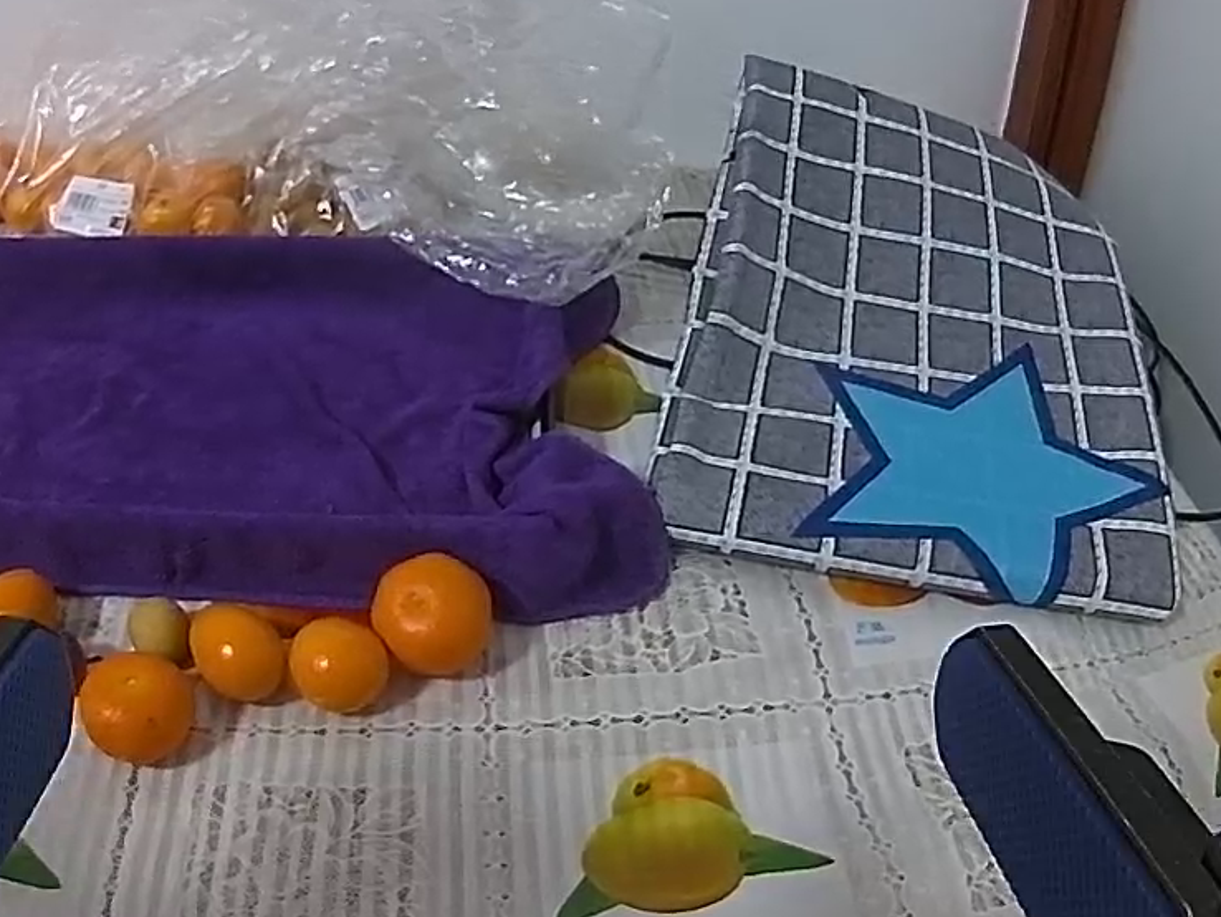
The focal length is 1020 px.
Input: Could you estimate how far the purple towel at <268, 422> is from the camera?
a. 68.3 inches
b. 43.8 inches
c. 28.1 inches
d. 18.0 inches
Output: d.
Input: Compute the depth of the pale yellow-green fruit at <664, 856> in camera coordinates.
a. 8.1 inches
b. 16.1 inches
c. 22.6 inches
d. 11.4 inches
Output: d.
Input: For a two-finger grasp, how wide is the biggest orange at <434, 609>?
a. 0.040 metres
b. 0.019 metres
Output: a.
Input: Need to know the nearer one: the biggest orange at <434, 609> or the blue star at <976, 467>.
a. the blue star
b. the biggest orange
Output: b.
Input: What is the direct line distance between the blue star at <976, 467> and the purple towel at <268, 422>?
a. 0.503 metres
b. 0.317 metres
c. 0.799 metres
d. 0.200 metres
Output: b.
